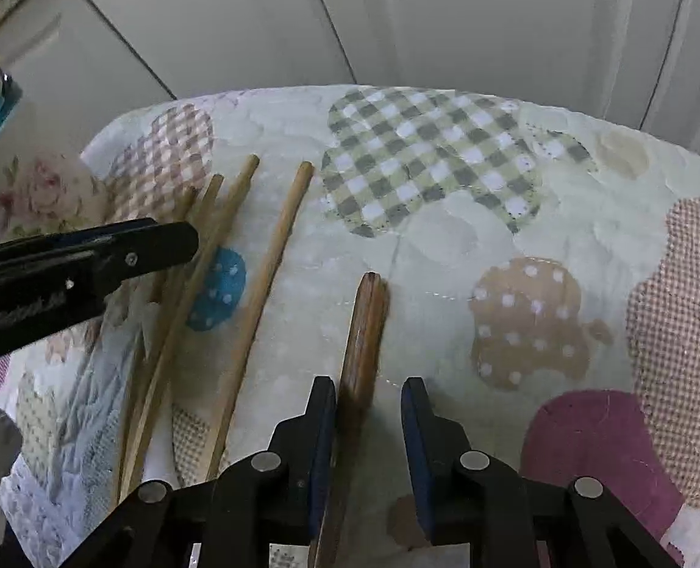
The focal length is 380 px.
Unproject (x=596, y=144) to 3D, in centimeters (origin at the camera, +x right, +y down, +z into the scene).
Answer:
(11.1, -6.4, 13.5)

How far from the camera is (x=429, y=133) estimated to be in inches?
6.43

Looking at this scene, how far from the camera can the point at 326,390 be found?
4.47 inches

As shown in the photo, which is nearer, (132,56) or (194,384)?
(194,384)

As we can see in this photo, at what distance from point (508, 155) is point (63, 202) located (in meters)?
0.264

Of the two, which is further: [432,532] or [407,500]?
[407,500]

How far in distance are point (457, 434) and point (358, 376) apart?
0.154ft

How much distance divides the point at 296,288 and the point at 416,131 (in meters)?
0.092

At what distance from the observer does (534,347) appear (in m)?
0.119

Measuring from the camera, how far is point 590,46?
31.4 centimetres

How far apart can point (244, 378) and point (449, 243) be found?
9.9 cm

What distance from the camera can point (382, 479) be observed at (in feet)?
0.387

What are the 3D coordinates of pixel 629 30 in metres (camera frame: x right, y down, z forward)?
(0.312, -0.293, 0.261)

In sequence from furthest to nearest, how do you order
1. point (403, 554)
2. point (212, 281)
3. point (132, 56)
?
point (132, 56)
point (212, 281)
point (403, 554)

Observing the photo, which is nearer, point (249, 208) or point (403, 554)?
point (403, 554)

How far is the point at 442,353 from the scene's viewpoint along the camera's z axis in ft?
0.422

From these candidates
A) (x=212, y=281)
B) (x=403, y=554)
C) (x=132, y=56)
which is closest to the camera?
(x=403, y=554)

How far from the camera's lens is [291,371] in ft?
0.470

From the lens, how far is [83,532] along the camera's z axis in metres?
0.143

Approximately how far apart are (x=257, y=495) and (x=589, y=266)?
0.132 metres

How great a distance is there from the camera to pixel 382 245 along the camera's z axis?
0.496ft

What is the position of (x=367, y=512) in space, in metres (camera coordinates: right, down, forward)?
(0.006, 0.080, 0.115)
